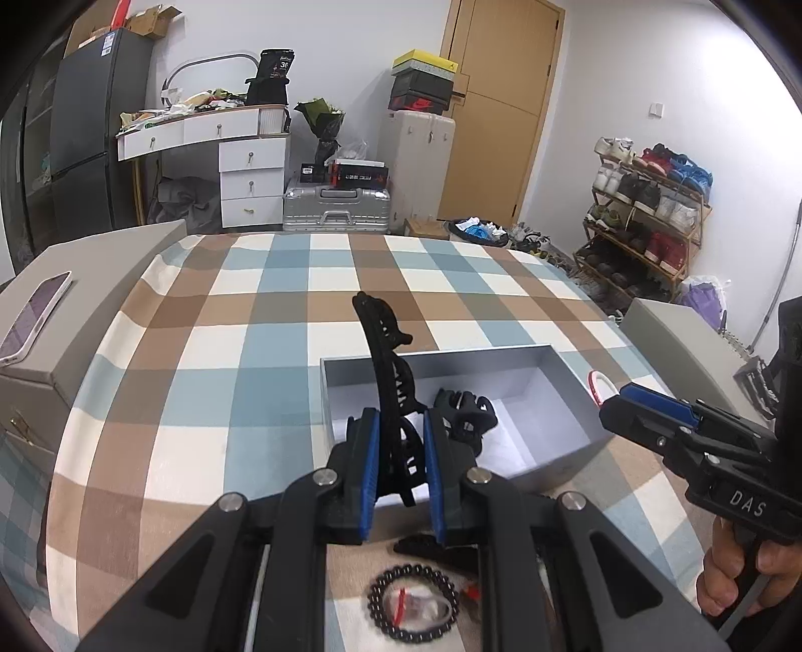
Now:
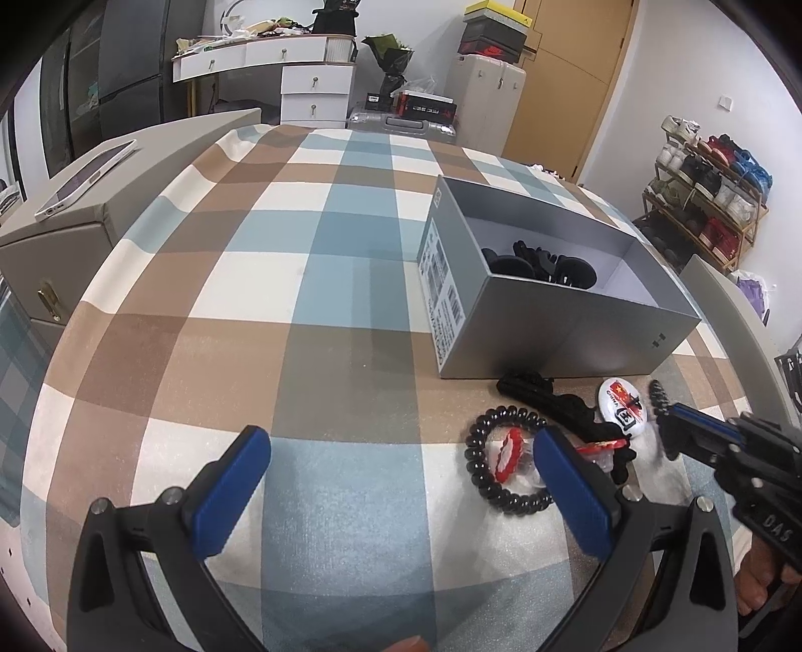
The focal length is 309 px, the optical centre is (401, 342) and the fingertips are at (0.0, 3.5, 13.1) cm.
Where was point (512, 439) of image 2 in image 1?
[401, 597]
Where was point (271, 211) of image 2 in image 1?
[194, 370]
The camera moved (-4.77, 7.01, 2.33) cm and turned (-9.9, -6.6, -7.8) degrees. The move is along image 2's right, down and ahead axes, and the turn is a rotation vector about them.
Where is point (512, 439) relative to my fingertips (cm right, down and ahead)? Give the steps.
In image 1: (401, 597)
Lens distortion: too large to triangulate
Estimated depth ≈ 11.6 cm
Right of the camera ≈ 4.5 cm
Down from the camera ≈ 3.9 cm
From the fingertips = (right, down, depth) − fingertips = (4.5, 3.9, 11.6) − (0.0, 3.5, 13.1) = (4.5, 0.4, -1.5) cm
Would the fingertips close on that exact spot? maybe
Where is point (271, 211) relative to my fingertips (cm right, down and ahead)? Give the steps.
In image 1: (194, 370)
Lens distortion: too large to triangulate
Estimated depth ≈ 22.6 cm
Right of the camera ≈ -10.9 cm
Down from the camera ≈ -11.0 cm
From the fingertips = (right, down, depth) − fingertips = (-10.9, -11.0, 22.6) − (0.0, 3.5, 13.1) = (-10.9, -14.5, 9.5) cm
Would the fingertips close on that exact spot? no
